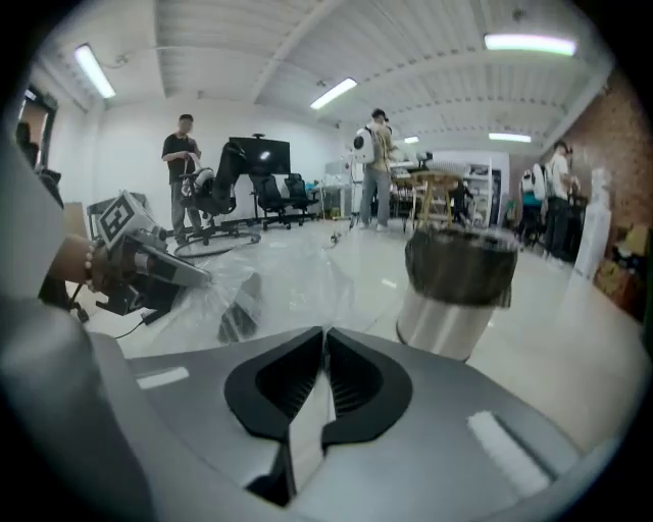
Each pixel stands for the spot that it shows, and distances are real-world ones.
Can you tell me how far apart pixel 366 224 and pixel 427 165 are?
3.748ft

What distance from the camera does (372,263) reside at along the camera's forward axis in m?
0.951

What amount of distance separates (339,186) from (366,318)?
303.7cm

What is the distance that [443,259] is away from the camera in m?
0.252

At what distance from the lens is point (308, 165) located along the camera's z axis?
3605 mm

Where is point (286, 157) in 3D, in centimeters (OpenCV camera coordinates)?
(-82.2, -204.6, 280.5)

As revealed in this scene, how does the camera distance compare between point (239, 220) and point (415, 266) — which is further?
point (239, 220)

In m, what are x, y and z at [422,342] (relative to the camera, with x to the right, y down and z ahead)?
(0.234, 0.207, 0.310)

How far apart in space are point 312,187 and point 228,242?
106.57 inches

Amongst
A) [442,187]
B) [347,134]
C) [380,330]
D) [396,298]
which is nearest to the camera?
[380,330]

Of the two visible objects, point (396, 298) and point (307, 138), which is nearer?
point (396, 298)

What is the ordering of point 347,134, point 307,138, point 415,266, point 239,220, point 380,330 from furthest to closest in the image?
point 347,134 > point 307,138 > point 239,220 > point 380,330 > point 415,266

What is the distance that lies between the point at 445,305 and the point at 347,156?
4704mm

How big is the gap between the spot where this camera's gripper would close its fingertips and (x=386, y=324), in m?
0.431

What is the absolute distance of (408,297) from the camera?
378mm

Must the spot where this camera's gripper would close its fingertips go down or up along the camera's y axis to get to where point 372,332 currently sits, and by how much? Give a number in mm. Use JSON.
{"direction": "down", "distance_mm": 174}

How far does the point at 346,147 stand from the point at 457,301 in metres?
5.111

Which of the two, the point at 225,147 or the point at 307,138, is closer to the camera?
the point at 225,147

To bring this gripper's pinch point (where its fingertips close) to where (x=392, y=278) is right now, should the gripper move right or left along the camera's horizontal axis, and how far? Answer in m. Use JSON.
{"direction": "right", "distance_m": 0.346}

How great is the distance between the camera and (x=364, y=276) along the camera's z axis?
0.778 m

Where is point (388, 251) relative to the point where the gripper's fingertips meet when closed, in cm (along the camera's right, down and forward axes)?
(50.6, -9.7, 108.2)

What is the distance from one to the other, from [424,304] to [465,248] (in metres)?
0.150

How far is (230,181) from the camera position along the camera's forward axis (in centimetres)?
150.0

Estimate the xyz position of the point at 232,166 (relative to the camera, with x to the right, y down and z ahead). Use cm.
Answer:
(-105.3, -101.1, 142.7)

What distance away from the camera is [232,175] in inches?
58.94

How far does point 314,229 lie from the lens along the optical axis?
213.5cm

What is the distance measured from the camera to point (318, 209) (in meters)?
3.943
